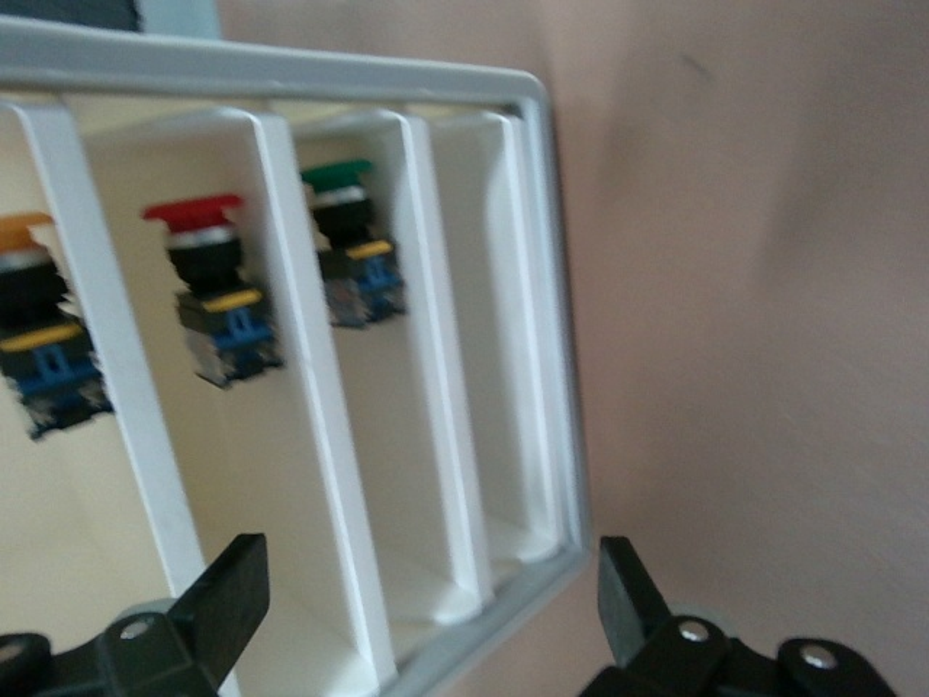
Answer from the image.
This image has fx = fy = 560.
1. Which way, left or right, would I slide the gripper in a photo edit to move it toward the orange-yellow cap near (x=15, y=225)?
left
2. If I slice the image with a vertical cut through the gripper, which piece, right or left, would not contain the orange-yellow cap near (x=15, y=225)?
right
